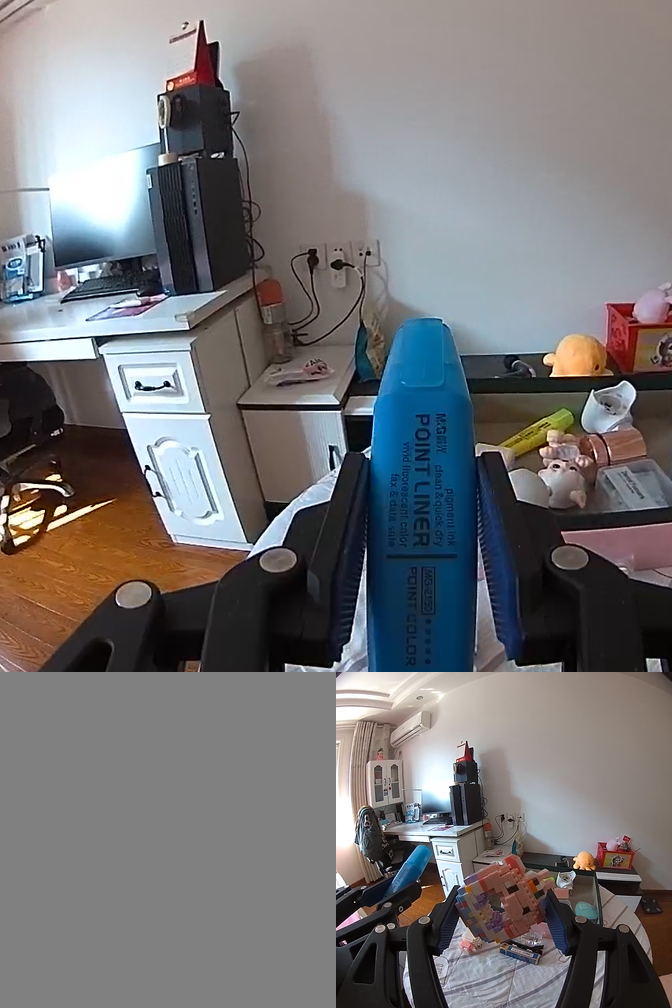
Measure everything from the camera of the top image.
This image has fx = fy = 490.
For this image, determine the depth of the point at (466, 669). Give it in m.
About 0.085 meters.
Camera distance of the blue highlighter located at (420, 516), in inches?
About 3.9 inches.
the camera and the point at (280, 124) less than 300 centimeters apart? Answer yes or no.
Yes.
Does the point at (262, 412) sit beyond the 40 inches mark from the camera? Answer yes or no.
Yes.
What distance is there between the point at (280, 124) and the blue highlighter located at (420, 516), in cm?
About 153.6 centimeters.
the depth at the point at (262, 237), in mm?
About 1569 millimeters.
